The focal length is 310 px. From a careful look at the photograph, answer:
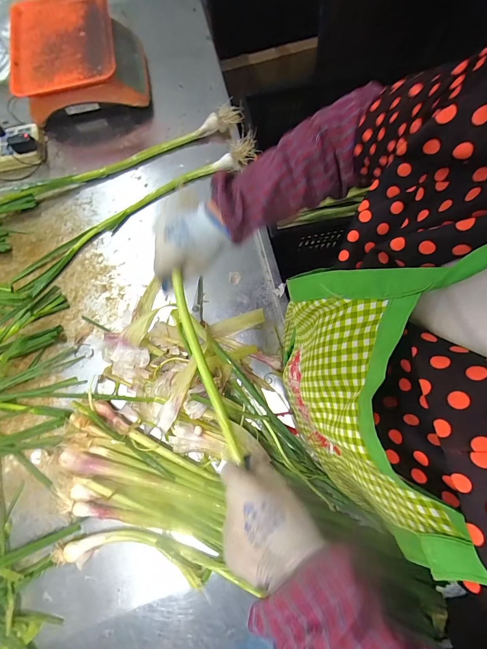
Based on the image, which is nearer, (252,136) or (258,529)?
(258,529)

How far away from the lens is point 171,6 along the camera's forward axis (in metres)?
0.802

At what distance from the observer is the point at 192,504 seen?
0.513 meters

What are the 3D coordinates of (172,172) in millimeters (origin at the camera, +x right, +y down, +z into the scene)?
(-174, -368, 723)

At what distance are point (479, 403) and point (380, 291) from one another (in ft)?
0.297

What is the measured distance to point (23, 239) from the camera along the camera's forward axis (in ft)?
2.207

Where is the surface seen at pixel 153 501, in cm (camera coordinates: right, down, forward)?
(-15.4, 29.7, 51.5)

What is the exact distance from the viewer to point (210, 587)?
51.6 centimetres

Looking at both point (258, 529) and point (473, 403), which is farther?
point (258, 529)

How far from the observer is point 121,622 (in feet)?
1.658

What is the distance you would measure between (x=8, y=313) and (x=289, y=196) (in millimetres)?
609

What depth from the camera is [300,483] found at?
53.2cm

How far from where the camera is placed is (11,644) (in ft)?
1.612

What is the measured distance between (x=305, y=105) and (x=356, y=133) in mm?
618

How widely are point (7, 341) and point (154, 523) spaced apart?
448 mm

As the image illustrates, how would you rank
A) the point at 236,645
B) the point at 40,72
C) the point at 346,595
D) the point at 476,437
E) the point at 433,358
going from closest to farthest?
the point at 476,437, the point at 433,358, the point at 346,595, the point at 236,645, the point at 40,72

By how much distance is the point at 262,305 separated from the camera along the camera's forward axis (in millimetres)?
631

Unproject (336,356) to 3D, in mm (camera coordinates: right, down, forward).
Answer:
(72, 25, 249)

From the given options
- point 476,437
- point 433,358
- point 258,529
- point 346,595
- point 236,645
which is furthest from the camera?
point 236,645

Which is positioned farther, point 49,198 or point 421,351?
point 49,198

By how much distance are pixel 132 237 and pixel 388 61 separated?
72.9 cm

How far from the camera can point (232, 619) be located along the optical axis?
0.510 metres
